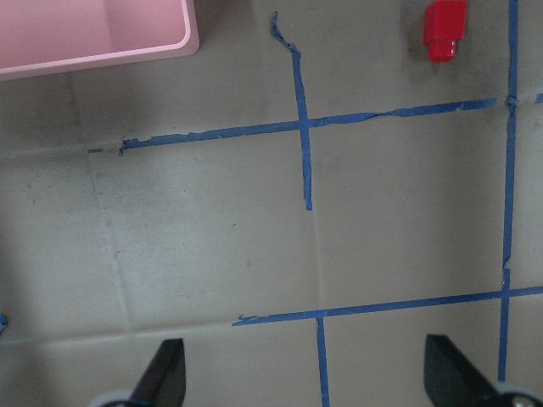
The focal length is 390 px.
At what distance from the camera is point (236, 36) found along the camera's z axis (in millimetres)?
424

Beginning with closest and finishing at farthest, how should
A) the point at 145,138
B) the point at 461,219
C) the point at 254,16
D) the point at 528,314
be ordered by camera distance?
the point at 254,16
the point at 145,138
the point at 461,219
the point at 528,314

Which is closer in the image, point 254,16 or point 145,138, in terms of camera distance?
point 254,16

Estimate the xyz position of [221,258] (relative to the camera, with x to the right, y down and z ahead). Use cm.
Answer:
(-6.4, 6.6, 48.5)

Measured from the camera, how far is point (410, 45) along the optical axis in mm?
429

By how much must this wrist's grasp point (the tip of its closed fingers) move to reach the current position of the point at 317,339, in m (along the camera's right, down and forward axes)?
(0.047, 0.118, 0.354)

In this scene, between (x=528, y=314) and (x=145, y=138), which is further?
(x=528, y=314)

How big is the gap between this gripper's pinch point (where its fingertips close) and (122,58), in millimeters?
305

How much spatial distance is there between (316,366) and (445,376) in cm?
42.8

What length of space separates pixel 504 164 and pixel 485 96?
8.3 cm

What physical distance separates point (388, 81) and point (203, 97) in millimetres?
206

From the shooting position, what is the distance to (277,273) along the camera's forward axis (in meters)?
0.491

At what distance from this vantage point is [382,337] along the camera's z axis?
51.5 cm

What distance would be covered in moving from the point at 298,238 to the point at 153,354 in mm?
245

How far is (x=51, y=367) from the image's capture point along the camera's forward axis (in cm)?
50.9

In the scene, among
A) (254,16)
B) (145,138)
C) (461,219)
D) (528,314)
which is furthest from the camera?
(528,314)

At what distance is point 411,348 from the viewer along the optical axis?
0.521 metres

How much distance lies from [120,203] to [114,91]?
0.128 metres

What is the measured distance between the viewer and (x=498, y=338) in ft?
1.704

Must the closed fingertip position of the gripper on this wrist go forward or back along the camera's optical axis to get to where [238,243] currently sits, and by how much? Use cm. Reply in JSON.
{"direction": "forward", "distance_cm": 32.0}

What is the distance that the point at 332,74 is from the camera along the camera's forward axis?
0.434 m

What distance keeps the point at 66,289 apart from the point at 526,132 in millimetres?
582

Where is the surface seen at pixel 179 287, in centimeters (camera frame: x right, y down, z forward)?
(-11.7, 10.4, 49.2)

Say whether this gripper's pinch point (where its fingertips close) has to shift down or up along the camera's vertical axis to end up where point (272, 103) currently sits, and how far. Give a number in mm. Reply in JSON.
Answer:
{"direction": "up", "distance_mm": 171}

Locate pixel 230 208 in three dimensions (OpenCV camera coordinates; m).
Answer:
(-0.051, 0.004, 0.470)

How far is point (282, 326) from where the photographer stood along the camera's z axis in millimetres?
509
